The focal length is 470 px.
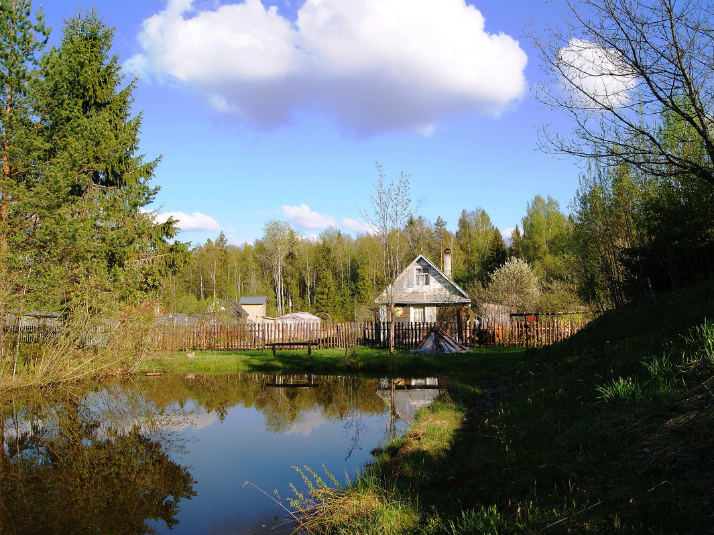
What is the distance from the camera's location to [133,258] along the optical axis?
1963 centimetres

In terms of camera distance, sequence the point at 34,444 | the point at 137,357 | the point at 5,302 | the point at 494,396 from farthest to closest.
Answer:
1. the point at 137,357
2. the point at 5,302
3. the point at 494,396
4. the point at 34,444

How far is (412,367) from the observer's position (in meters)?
17.0

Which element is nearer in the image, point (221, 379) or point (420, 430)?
point (420, 430)

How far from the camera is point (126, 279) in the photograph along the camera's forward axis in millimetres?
16208

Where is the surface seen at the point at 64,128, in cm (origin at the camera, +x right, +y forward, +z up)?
(-926, 1518, 439)

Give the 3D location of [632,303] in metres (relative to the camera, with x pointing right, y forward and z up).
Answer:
(6.75, 11.40, -0.89)

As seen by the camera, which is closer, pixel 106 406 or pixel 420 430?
pixel 420 430

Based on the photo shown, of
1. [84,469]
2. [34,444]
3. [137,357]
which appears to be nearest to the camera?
[84,469]

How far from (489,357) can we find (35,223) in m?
15.8

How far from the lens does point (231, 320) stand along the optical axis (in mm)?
36302

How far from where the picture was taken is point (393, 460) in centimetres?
666

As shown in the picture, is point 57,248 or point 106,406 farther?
point 57,248

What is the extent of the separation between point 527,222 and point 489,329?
154 ft

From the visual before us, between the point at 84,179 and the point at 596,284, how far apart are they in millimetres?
17817

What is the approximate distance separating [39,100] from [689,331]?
17.4 meters

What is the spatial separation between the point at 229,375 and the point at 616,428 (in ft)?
47.2

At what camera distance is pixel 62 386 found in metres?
13.0

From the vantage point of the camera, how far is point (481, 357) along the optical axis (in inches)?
726

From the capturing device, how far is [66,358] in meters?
12.6

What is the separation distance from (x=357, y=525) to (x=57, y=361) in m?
11.3

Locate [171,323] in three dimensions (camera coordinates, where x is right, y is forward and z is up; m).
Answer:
(-10.84, 28.00, -3.31)

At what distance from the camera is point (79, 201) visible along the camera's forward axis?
15.6 meters
